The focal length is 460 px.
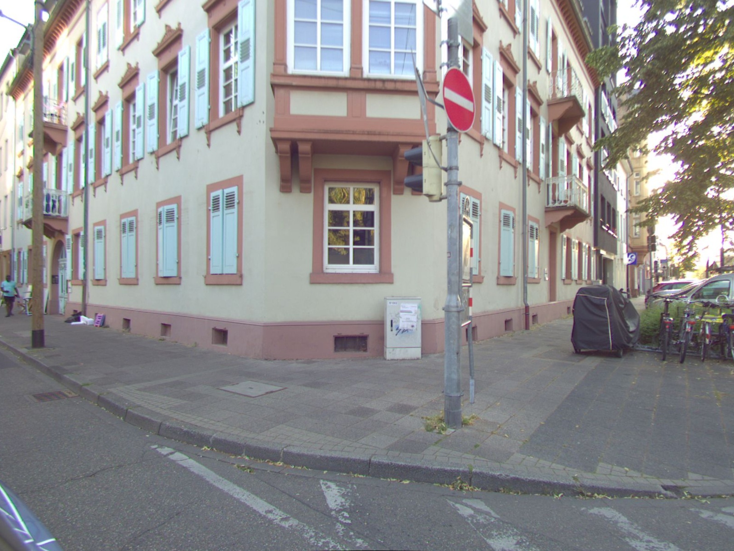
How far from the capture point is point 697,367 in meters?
7.32

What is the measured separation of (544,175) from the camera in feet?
48.2

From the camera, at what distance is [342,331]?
7992 mm

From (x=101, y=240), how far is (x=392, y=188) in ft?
34.9

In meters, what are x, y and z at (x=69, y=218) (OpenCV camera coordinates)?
(-11.07, -2.08, 17.20)

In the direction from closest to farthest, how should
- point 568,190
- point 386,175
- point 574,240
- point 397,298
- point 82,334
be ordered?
point 397,298 < point 386,175 < point 82,334 < point 568,190 < point 574,240

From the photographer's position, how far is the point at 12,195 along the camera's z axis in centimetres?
2641

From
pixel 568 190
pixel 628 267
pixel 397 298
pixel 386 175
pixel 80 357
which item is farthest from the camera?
pixel 628 267

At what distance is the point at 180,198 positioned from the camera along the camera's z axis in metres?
10.4

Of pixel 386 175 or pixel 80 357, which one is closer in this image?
pixel 386 175

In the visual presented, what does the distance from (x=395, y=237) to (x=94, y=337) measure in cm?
857

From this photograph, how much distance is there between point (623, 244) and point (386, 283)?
31.4m

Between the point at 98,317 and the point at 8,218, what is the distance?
18.4 m

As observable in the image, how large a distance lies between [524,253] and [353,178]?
642cm

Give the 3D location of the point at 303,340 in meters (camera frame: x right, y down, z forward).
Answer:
(-1.10, 1.09, 7.87)

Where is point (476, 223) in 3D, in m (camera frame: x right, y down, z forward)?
(2.36, -1.07, 9.81)

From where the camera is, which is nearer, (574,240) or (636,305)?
(636,305)

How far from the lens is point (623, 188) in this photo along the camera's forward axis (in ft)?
117

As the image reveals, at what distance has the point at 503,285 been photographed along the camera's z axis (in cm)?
1125

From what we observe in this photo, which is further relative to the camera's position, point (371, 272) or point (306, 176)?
point (371, 272)

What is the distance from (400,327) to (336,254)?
176 centimetres

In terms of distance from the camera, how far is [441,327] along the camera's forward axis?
8.28m

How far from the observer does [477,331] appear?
384 inches
